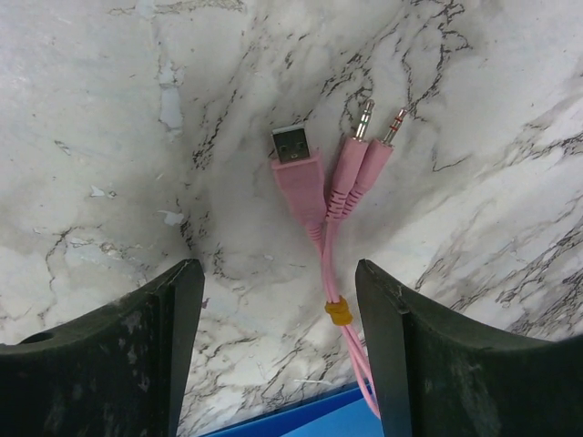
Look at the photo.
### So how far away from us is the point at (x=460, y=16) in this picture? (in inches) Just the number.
4.7

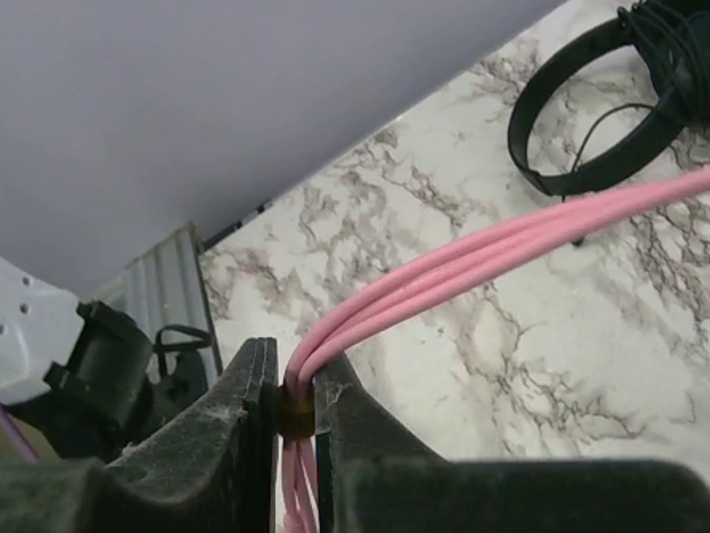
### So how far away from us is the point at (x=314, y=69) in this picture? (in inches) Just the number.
24.9

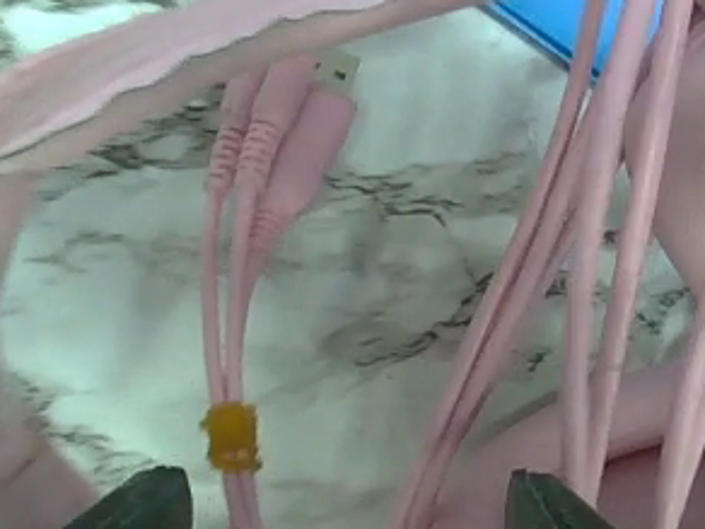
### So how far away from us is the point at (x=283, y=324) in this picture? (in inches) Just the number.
8.7

